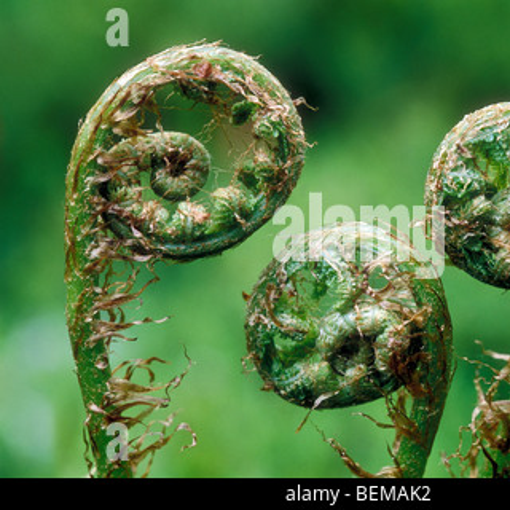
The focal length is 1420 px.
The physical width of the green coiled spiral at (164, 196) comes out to 3.0cm.
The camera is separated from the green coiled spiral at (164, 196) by 21.9cm.
